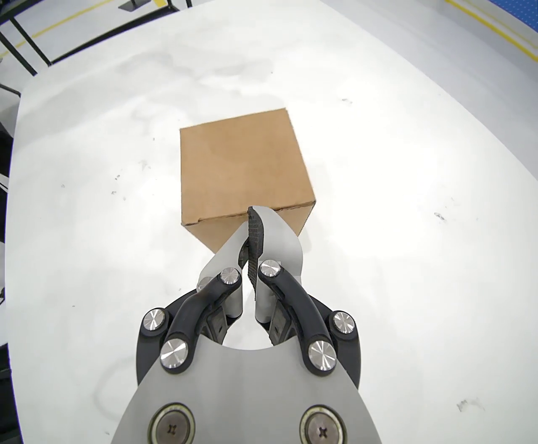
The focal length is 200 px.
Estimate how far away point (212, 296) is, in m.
0.079
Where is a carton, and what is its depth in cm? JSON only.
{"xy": [243, 169], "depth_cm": 13.1}
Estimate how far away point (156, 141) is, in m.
0.258
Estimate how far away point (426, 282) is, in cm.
16.8
